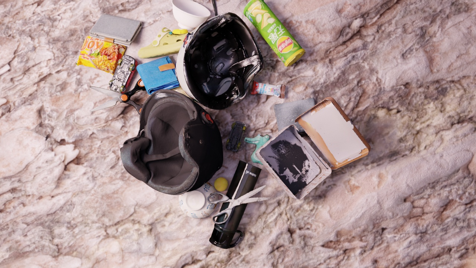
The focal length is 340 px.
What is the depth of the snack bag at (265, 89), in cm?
100.9
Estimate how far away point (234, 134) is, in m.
0.980
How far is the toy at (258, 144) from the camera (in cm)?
99.3
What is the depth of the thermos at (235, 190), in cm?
96.9
